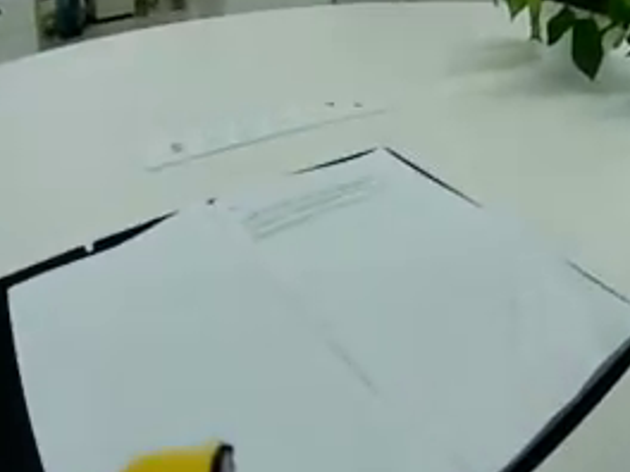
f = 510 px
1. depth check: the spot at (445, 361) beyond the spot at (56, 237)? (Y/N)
N.
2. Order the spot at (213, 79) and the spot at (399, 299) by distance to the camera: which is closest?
The spot at (399, 299).
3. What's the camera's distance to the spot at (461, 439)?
About 233 millimeters.
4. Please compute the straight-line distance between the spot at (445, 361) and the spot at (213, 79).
About 545 millimeters.
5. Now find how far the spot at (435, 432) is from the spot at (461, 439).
About 14 millimeters.
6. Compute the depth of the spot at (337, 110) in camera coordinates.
About 590 millimeters.
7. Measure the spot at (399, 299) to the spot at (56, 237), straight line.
About 288 millimeters.
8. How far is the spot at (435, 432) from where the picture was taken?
About 239 millimeters.
